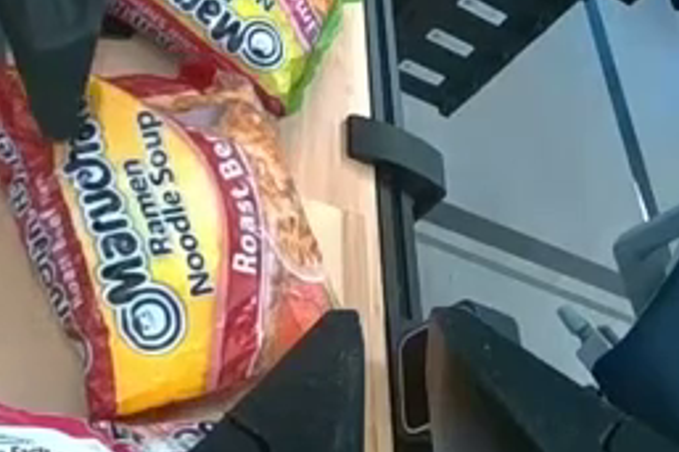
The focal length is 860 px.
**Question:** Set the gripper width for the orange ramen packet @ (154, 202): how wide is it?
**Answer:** 0.102 m.

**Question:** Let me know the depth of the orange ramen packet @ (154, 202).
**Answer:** 0.291 m.

